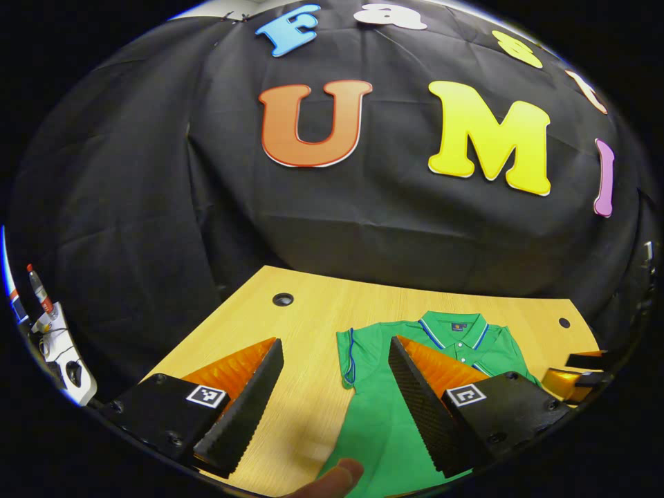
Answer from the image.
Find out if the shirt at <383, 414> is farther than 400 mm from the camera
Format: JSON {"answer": false}
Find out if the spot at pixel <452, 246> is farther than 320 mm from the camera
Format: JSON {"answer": true}
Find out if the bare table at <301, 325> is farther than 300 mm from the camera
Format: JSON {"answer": true}
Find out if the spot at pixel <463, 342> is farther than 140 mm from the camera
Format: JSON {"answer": true}
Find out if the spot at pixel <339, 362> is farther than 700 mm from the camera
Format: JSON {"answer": false}
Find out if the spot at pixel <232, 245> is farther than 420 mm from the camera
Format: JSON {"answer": true}
